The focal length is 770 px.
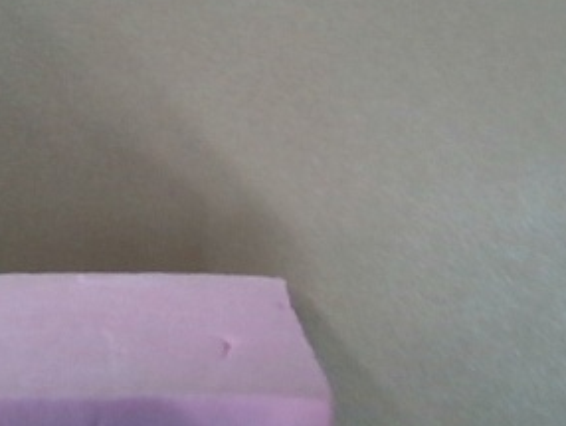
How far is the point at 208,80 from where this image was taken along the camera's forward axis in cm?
17.7

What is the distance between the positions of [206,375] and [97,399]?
1.7cm

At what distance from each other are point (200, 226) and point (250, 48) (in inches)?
1.73

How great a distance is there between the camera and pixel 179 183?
0.598 ft

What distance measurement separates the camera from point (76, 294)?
5.84 inches

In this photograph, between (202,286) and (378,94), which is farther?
(378,94)

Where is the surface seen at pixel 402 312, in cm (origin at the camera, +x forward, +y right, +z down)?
(19.3, 2.8, 2.4)

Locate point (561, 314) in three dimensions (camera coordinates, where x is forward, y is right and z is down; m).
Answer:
(0.195, 0.065, 0.024)

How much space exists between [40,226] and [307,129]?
0.225ft

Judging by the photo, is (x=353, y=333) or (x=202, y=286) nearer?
(x=202, y=286)

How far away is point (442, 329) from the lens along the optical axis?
0.194 m

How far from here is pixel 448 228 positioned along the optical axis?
0.189 m

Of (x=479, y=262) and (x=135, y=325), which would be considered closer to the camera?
(x=135, y=325)

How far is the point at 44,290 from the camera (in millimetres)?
150

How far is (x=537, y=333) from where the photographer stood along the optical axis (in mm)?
196

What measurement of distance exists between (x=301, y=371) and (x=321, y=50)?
8.5cm

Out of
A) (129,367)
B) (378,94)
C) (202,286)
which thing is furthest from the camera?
(378,94)

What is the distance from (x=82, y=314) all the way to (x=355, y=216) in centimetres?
7.5

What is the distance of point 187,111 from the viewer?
0.586ft

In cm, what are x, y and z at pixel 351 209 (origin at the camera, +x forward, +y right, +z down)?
(18.6, 1.6, -0.1)

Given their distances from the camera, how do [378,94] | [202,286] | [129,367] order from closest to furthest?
[129,367] < [202,286] < [378,94]

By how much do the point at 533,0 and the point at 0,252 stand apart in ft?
0.452

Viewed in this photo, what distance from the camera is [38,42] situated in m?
0.173
